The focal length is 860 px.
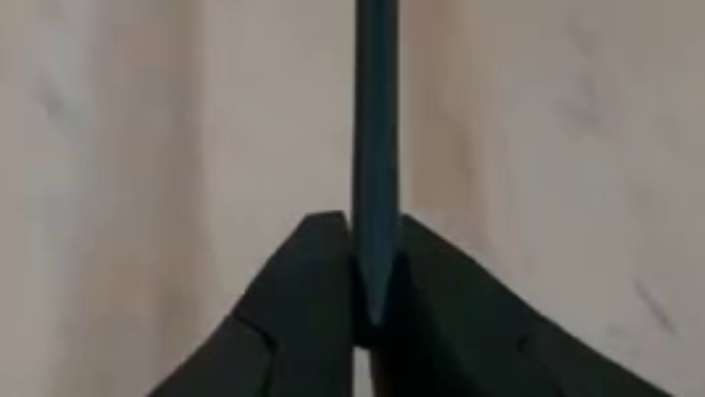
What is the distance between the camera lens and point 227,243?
0.472 ft

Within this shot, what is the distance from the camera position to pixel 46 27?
6.37 inches

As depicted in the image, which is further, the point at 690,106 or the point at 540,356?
the point at 690,106

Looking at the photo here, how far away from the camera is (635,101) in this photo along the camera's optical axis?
153 millimetres

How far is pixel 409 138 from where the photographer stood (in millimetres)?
150

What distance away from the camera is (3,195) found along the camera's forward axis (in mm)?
148

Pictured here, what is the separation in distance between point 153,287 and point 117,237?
0.011 meters

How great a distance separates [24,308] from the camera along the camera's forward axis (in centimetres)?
14.0

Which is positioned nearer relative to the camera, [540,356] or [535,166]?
[540,356]

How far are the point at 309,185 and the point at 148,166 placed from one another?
0.095ft

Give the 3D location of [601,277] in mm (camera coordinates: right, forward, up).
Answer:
(39, 141, -12)

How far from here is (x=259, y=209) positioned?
0.146 m

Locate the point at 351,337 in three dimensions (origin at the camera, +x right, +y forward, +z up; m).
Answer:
(0.000, 0.074, -0.011)

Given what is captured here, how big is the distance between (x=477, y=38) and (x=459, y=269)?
0.080 meters

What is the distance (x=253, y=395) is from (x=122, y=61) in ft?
0.362

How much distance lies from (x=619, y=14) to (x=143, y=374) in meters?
0.106

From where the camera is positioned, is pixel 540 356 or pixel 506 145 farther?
pixel 506 145

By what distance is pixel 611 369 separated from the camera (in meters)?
0.069

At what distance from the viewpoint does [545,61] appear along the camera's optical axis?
156mm

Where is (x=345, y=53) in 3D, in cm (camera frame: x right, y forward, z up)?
(-0.2, 15.8, 2.7)
